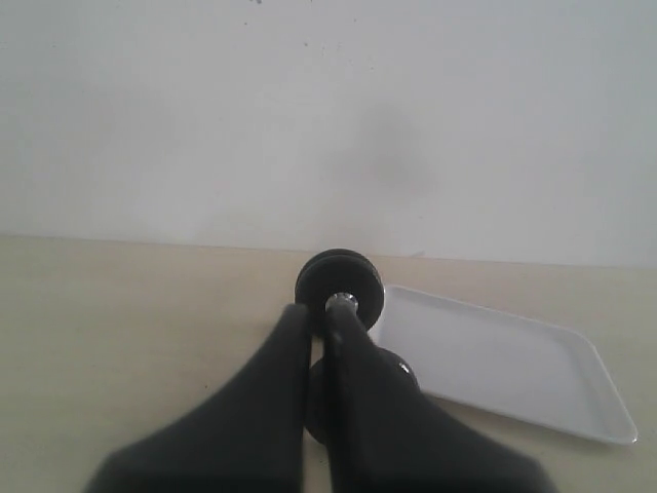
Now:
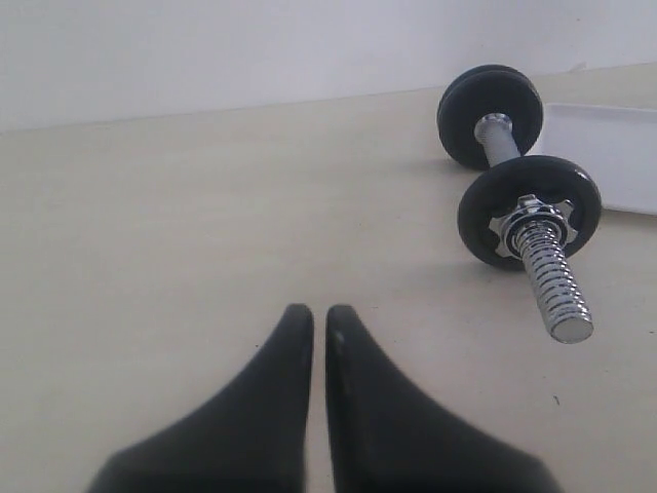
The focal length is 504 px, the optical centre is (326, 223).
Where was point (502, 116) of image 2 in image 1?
[350, 296]
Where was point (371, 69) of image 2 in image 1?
[243, 226]
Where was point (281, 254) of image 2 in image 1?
[114, 413]
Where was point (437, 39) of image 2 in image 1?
[306, 211]
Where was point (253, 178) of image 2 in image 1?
[101, 320]
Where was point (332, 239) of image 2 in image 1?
[173, 400]
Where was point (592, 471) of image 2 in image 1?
out of view
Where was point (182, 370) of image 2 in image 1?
out of view
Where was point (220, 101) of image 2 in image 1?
[83, 231]
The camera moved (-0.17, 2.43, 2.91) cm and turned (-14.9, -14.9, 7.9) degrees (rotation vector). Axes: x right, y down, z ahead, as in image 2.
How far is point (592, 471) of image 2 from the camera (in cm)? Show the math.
In image 1: out of view, so can't triangulate
Depth: about 25.1 cm
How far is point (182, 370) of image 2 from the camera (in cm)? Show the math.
In image 1: out of view, so can't triangulate
Depth: about 32.8 cm
